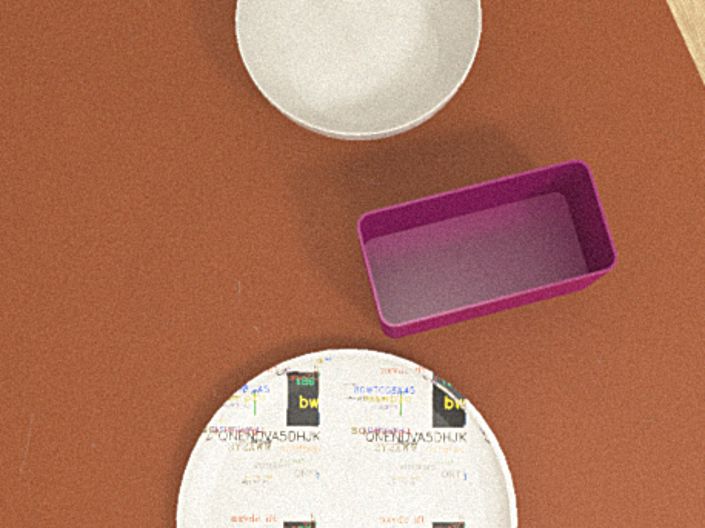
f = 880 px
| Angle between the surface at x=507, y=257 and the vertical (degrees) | 90 |
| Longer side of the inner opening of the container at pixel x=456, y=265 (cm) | 14.3 |
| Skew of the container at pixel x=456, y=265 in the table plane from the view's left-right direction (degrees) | 14 |
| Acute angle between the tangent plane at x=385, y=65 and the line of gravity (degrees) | 90 |
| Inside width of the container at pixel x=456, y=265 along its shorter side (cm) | 6.8 |
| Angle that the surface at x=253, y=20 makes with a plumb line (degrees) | 23 |
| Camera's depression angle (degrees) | 79 |
